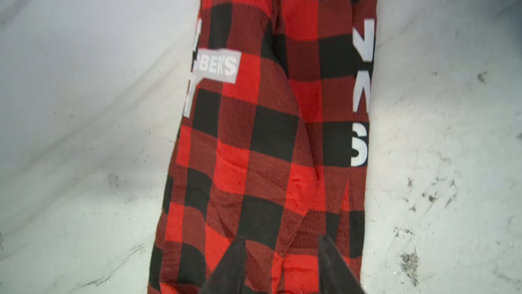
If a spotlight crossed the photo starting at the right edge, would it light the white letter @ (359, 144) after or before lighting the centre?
Before
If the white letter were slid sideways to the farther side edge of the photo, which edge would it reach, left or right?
Left
